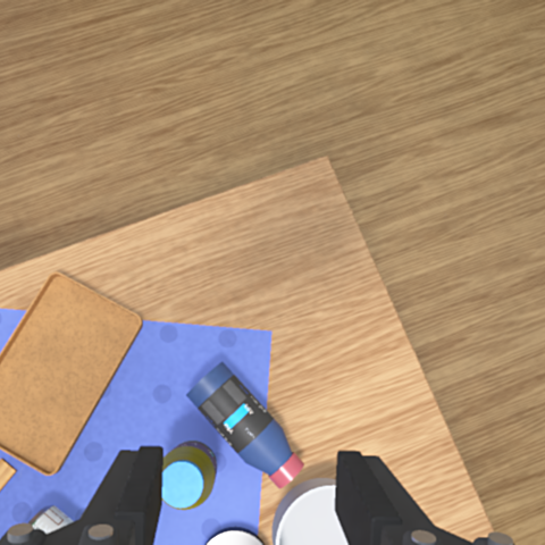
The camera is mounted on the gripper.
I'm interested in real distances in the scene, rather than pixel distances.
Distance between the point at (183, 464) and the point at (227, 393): 90 millimetres
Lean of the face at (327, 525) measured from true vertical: 90°
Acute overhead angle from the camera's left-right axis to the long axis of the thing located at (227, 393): 47°
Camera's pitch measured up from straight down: 14°
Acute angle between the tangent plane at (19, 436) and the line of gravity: 90°
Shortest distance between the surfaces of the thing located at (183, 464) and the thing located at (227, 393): 15 millimetres
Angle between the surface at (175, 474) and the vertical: 90°
